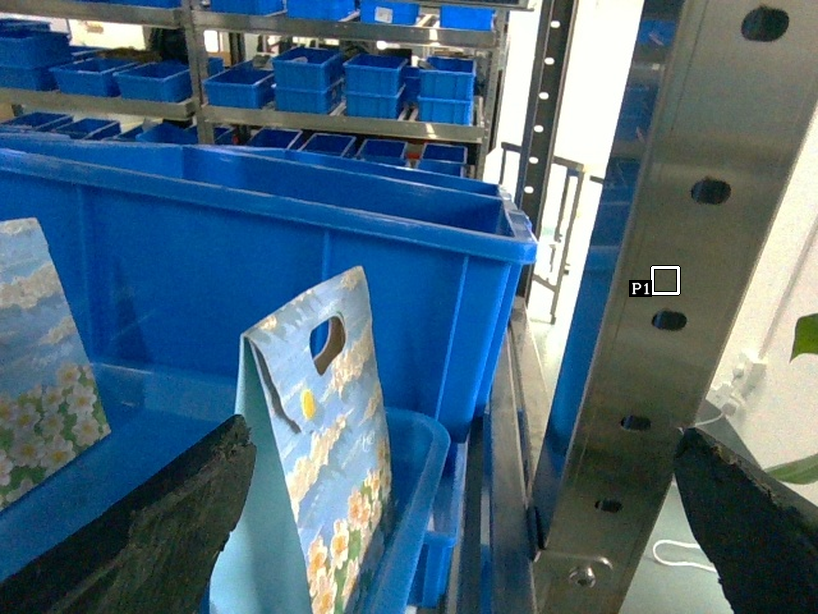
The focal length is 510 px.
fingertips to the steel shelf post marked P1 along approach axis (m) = 0.097
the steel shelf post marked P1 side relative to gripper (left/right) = right
